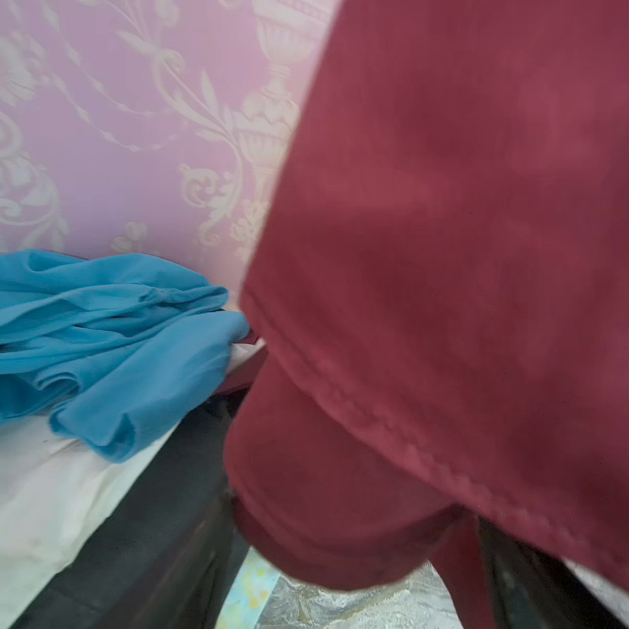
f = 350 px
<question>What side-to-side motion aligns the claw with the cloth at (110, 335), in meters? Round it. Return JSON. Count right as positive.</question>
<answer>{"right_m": -0.20}</answer>
